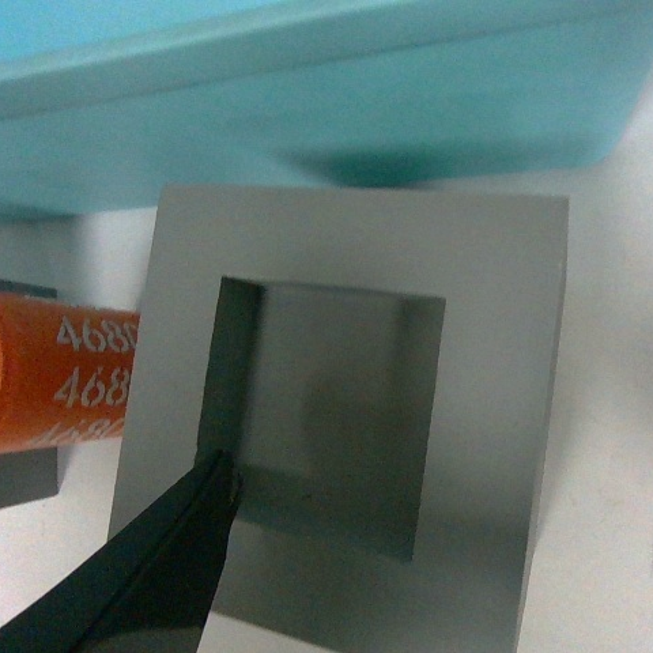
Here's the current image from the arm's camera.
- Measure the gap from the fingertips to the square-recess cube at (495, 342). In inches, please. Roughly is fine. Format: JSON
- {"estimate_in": 1}
